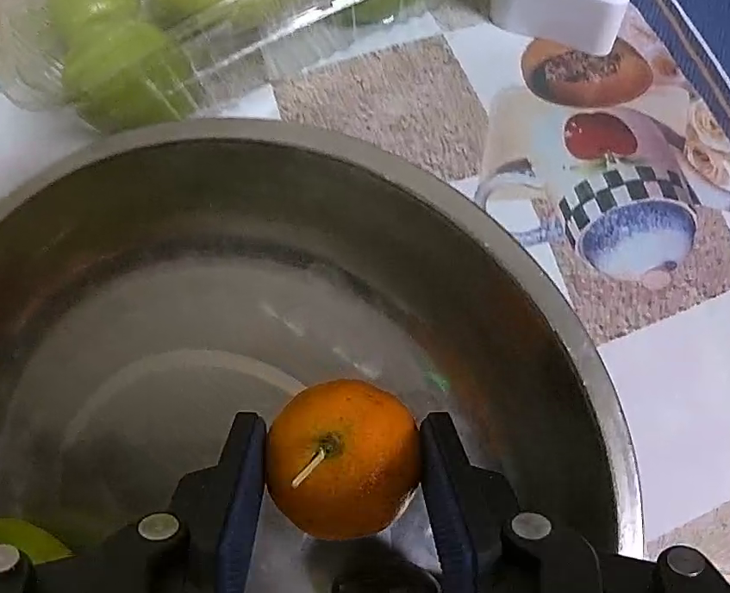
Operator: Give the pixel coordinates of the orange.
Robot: 342,459
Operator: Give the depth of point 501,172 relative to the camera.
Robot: 16.2 cm.
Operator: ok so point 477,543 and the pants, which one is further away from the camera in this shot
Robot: I can't spot any pants.
